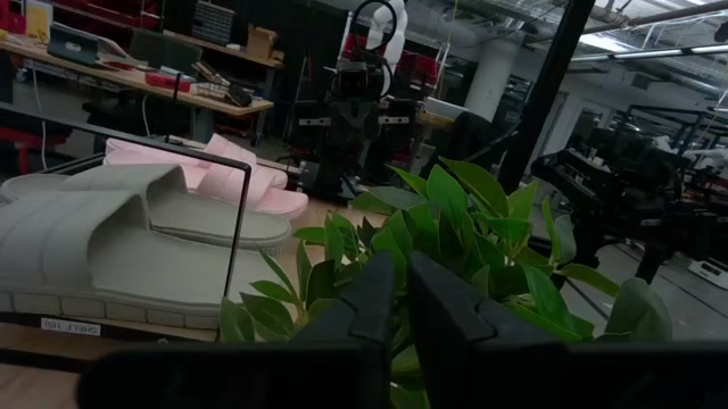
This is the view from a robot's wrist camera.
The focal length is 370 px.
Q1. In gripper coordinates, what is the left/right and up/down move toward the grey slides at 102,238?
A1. left 8.5 inches and down 2.5 inches

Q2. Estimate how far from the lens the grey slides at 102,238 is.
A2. 11.2 inches

